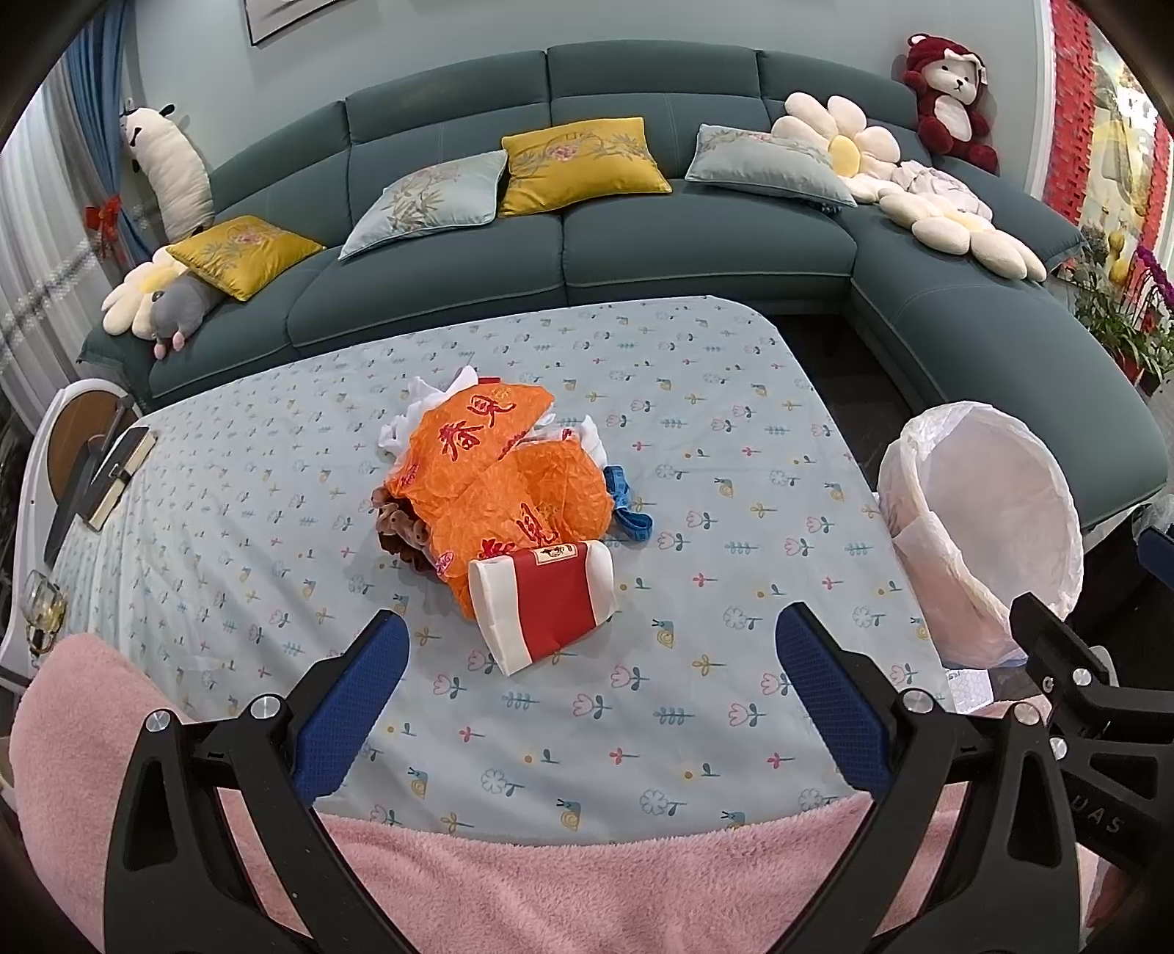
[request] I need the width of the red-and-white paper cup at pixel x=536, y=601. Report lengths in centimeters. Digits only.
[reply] 8.6
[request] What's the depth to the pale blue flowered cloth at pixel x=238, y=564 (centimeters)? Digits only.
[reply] 34.7
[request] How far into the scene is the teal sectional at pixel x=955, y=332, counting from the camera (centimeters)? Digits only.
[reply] 57.8
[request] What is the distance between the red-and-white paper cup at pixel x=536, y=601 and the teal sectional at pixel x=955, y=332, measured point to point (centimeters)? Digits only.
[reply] 82.4
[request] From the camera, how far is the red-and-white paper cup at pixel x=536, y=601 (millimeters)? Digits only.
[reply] 259
